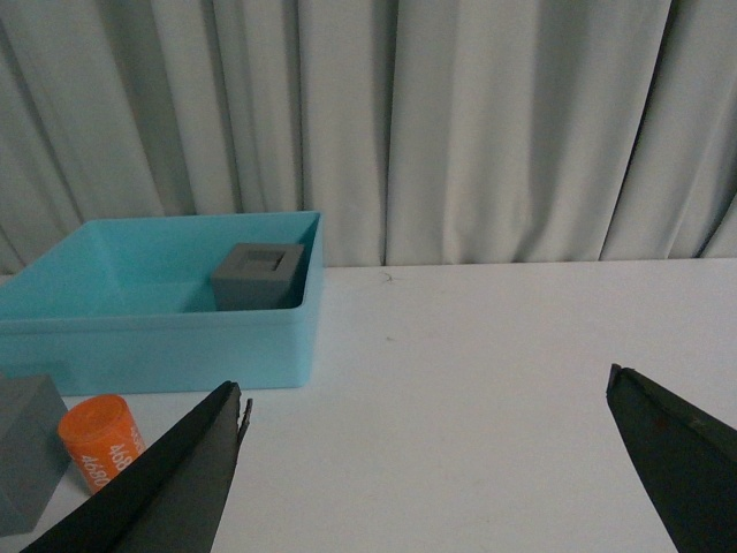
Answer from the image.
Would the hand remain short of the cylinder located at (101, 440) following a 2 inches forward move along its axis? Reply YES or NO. YES
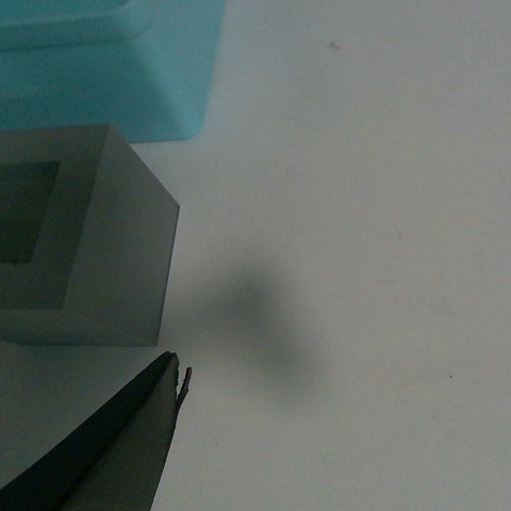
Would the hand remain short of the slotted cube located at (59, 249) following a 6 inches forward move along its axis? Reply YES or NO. NO
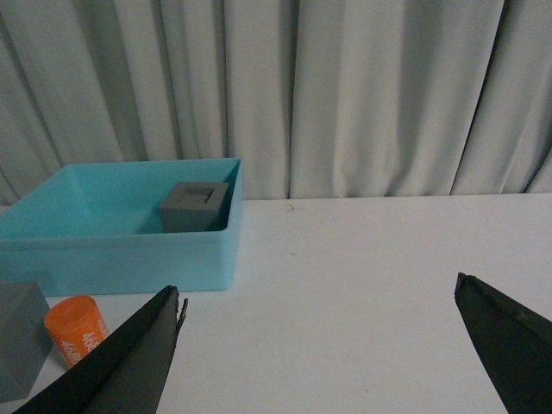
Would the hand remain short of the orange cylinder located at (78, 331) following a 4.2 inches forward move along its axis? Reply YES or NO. YES
